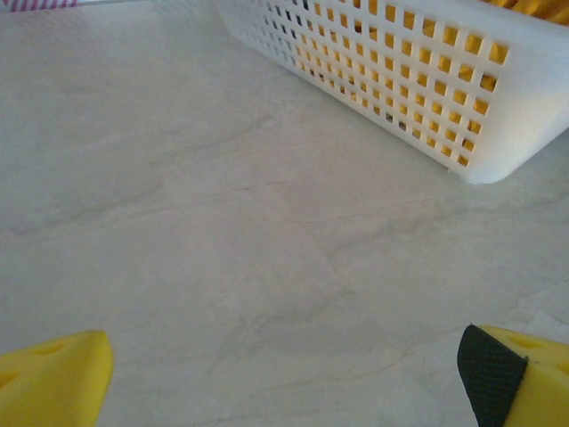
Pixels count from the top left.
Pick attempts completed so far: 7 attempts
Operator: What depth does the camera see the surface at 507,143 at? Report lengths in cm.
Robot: 16.4 centimeters
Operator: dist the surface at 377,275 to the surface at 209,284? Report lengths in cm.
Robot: 8.6 centimeters
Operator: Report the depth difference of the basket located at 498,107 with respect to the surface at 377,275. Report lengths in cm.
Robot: -2.9 centimeters
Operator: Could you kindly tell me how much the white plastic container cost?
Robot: Can't tell from the photo.
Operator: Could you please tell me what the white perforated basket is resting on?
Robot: The white basket is resting on a pale, marble-patterned surface.
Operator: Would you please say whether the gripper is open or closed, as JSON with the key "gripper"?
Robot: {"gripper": "open"}
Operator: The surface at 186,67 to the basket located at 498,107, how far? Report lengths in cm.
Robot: 25.9 centimeters
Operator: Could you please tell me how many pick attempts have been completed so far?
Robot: So far, 7 pick attempts have been completed.
